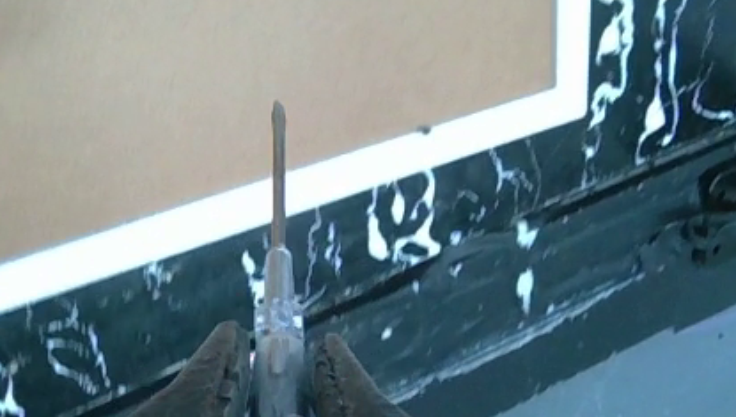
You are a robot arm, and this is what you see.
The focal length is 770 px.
Operator: How far into the scene is point x=137, y=185, counting from the camera? (in mm) Use a full sentence.
Robot: The depth of point x=137, y=185 is 296 millimetres.
Operator: Estimate the camera's range to point x=151, y=73. (in mm) Use a full sentence.
Robot: The estimated depth of point x=151, y=73 from the camera is 282 millimetres.
Operator: Quick one: depth of point x=321, y=295? (in mm) Use a full sentence.
Robot: The distance between the lens and point x=321, y=295 is 383 millimetres.
Operator: Camera-wise, point x=660, y=27 or point x=238, y=148, which is closer? Use a full sentence.
Robot: Between point x=238, y=148 and point x=660, y=27, the nearer to the camera turns out to be point x=238, y=148.
